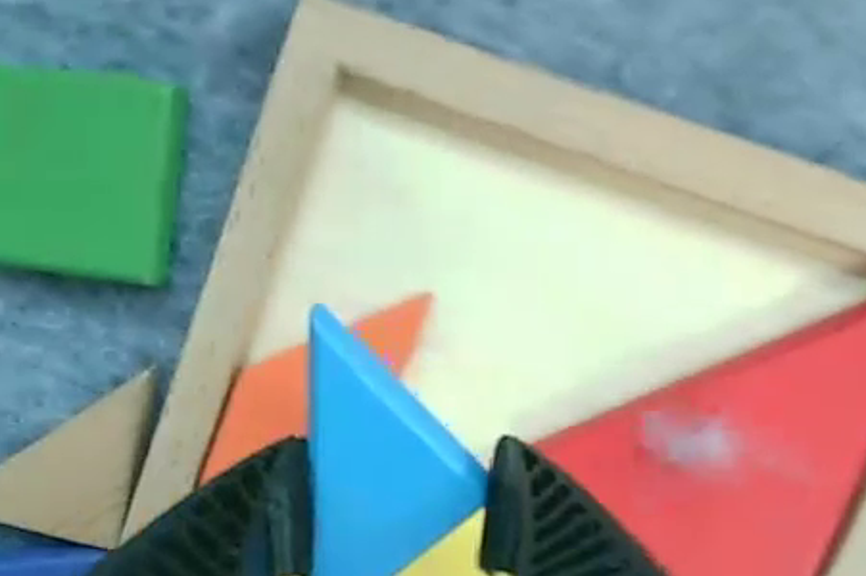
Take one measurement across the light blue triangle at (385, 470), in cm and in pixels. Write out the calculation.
True span ≈ 2.2 cm
Edges: (310, 470), (482, 470)
Apparent span = 482 − 310 = 172 px
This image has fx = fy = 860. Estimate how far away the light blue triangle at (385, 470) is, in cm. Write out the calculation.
Distance from the camera = focal length × true span / apparent span = 860 × 2.2 / 172 = 11.0 cm
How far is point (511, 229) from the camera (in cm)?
14.3
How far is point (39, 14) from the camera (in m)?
0.153
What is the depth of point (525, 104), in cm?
13.6
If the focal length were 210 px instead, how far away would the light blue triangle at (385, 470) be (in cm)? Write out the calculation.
Distance from the camera = focal length × true span / apparent span = 210 × 2.2 / 172 = 2.7 cm
